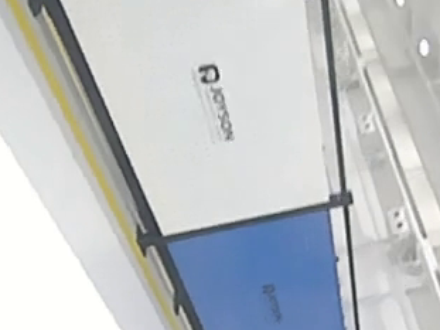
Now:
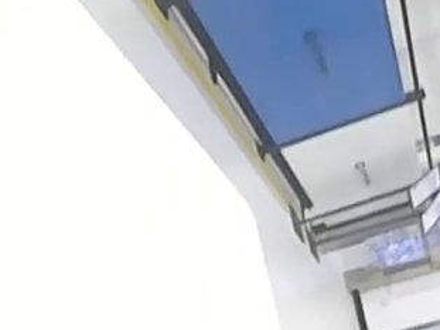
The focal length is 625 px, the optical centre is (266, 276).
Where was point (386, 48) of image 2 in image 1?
[334, 307]
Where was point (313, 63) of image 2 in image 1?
[269, 310]
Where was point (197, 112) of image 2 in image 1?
out of view
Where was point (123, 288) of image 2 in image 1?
out of view
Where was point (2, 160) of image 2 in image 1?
out of view
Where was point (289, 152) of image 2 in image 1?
out of view
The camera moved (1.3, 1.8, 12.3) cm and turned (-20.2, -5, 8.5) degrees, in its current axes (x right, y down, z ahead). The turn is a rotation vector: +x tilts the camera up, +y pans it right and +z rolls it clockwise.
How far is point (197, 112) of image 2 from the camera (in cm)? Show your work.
Match in image 1: out of view, so can't triangulate
Estimated depth ≈ 232.9 cm
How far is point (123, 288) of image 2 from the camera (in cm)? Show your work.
Match in image 1: out of view, so can't triangulate
Estimated depth ≈ 44.5 cm
